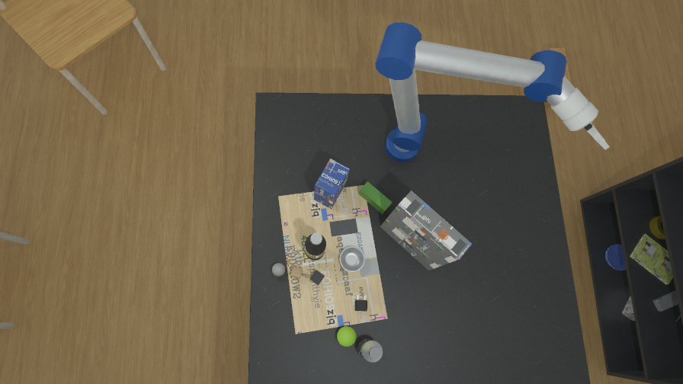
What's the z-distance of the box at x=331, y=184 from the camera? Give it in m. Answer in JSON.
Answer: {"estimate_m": 1.27}
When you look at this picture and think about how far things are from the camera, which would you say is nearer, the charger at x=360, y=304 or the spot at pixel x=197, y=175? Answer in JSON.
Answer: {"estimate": "charger at x=360, y=304"}
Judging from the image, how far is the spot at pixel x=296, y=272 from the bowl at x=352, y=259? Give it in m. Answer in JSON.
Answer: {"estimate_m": 0.18}
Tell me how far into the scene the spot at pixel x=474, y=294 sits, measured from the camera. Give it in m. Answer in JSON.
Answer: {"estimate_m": 1.38}
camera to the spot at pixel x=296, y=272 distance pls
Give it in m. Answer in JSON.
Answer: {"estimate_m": 1.33}
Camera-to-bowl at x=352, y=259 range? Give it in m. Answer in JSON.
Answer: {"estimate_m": 1.38}
